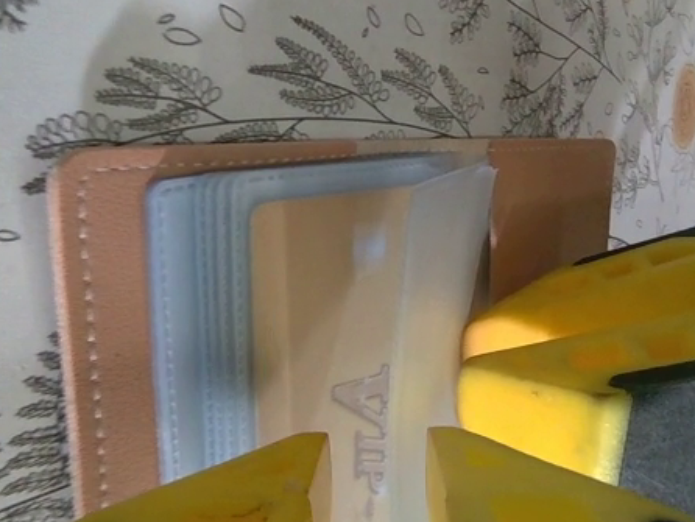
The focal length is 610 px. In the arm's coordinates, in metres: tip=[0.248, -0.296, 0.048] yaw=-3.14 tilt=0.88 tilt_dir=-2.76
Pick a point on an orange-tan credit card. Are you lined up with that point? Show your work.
Orange-tan credit card: at (309, 315)
Spot straight below the gripper: (295, 422)
Gap right in the picture: about 0.003 m
Gap up in the picture: about 0.019 m
Picture right, in the arm's axes = (cos(yaw), sin(yaw)) = (cos(-3.14), sin(-3.14)) = (-1.000, -0.002)
Picture up, in the arm's axes = (-sin(yaw), cos(yaw)) = (0.002, -1.000)
Move = gap right * picture right + gap up * picture up = 0.003 * (-1.000, -0.002) + 0.019 * (0.002, -1.000) = (-0.003, -0.019) m
Target = tip + move = (0.248, -0.296) + (-0.003, -0.019) = (0.245, -0.315) m
Length of the move = sqrt((-0.003)^2 + (-0.019)^2) = 0.019 m
Lined up (within 0.02 m)? 0.019 < 0.02, so yes
